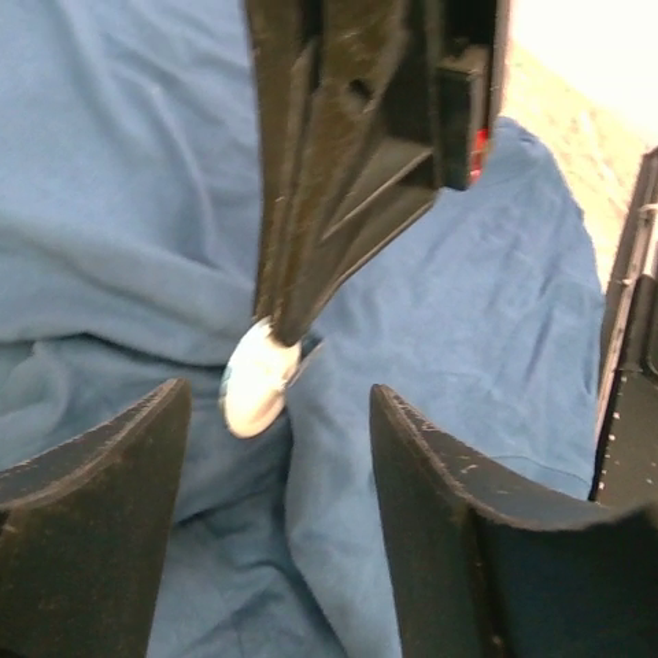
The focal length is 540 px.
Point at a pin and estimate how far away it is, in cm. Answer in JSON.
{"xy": [261, 369], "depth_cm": 17.2}
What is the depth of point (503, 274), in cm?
39.6
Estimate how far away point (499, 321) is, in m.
0.37
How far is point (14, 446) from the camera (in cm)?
21.6
